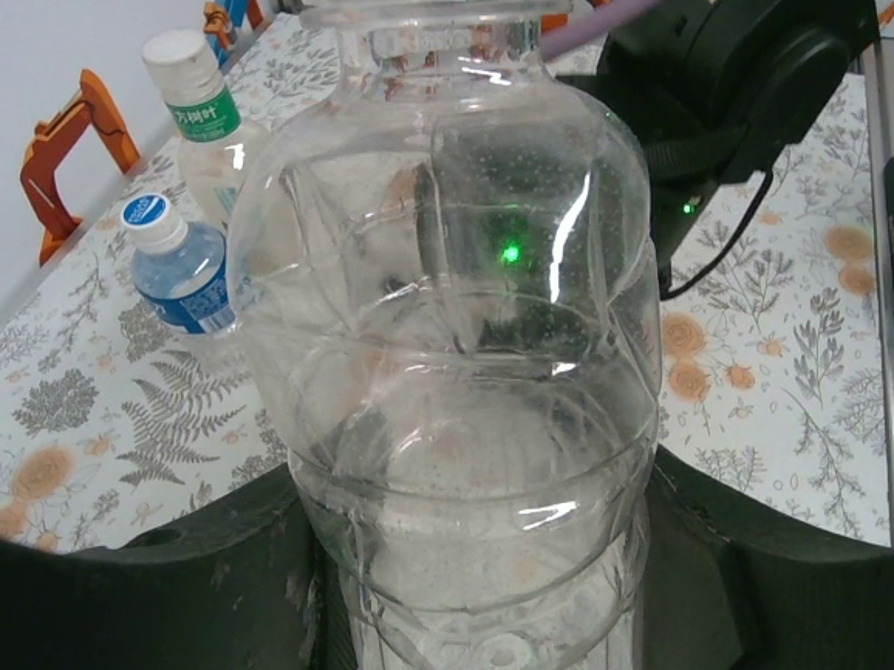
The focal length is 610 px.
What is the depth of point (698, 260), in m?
0.511
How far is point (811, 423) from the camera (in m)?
0.423
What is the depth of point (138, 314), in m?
0.516
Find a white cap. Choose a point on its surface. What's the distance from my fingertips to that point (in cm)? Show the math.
Where the fingertips would meet: pixel (494, 426), depth ≈ 14.9 cm
White cap: pixel (152, 223), depth ≈ 35.0 cm
Ahead = object depth - fingertip depth = 35.0 - 14.9 = 20.1 cm
Right of the fingertips ≈ -19.7 cm
Down from the fingertips ≈ -9.2 cm
Total distance = sqrt(ahead^2 + right^2 + down^2) = sqrt(20.1^2 + (-19.7)^2 + (-9.2)^2) = 29.6 cm
